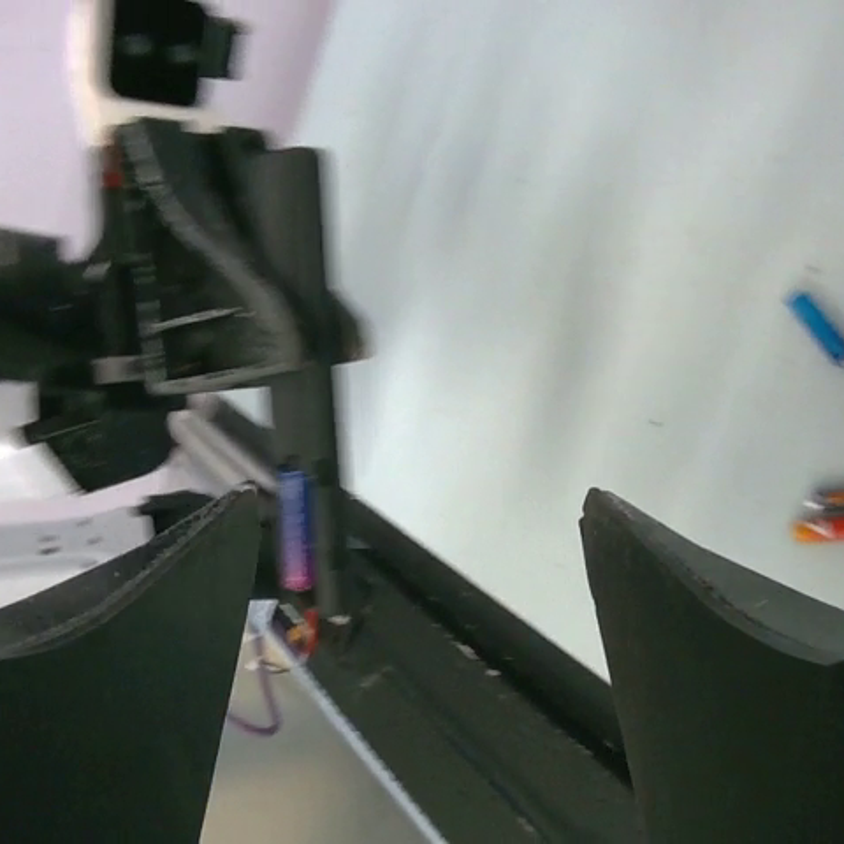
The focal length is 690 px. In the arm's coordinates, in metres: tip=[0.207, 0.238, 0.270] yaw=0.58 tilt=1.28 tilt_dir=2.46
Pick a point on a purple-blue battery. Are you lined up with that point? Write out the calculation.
Purple-blue battery: pixel (294, 524)
Spot straight below the gripper: (819, 557)
Gap right in the picture ≈ -0.085 m
Gap up in the picture ≈ 0.005 m
Picture right, in the arm's axes = (cos(yaw), sin(yaw)) = (cos(0.58), sin(0.58)) = (0.836, 0.548)
Picture up, in the arm's axes = (-sin(yaw), cos(yaw)) = (-0.548, 0.836)
Move = gap right * picture right + gap up * picture up = -0.085 * (0.836, 0.548) + 0.005 * (-0.548, 0.836) = (-0.074, -0.042) m
Goal = tip + move = (0.207, 0.238) + (-0.074, -0.042) = (0.133, 0.196) m
Distance to move = sqrt((-0.074)^2 + (-0.042)^2) = 0.085 m
Lined up (within 0.02 m)? 0.085 >= 0.02, so no
